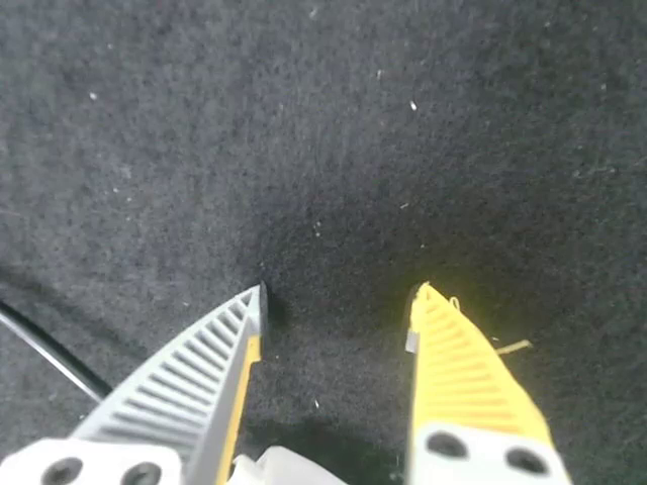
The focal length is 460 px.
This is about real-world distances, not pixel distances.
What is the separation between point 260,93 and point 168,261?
0.151ft

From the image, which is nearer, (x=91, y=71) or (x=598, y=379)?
(x=91, y=71)

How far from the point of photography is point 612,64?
0.346ft

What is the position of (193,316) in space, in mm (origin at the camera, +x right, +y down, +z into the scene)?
(-30, 21, 118)

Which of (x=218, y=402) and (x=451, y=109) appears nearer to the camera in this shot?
(x=218, y=402)

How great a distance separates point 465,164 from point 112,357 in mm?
102

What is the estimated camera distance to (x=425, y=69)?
102mm

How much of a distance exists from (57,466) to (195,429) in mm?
19

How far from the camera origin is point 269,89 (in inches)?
3.99

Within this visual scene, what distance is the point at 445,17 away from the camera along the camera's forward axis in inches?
3.91

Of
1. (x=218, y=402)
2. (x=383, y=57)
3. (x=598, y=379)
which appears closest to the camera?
(x=218, y=402)

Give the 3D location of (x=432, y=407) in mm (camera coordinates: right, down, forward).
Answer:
(21, 30, 81)

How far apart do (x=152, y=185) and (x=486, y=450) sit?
0.086 metres

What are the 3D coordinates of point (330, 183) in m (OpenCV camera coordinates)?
(0.004, -0.012, 0.110)

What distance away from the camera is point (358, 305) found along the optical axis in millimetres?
121

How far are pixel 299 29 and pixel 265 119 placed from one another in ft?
0.066

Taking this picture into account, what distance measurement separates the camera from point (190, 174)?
106 mm

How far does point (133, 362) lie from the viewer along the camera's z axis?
12.2cm

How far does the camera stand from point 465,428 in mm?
74

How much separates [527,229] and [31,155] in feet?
0.390

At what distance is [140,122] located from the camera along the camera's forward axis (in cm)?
10.2

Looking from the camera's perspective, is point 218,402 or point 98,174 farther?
point 98,174

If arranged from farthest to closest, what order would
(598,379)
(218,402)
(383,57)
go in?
(598,379) > (383,57) > (218,402)
